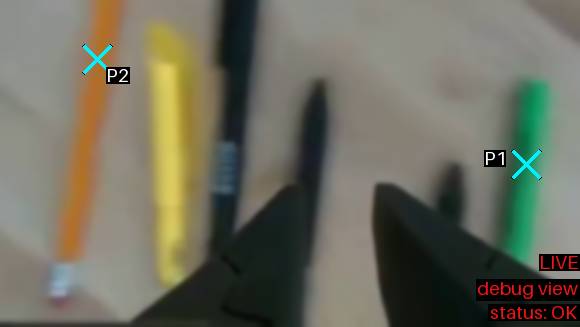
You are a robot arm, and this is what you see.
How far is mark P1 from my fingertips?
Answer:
9.1 centimetres
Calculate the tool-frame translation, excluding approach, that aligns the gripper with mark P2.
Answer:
left: 7.9 centimetres / up: 1.2 centimetres
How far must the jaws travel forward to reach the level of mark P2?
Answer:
8.3 centimetres
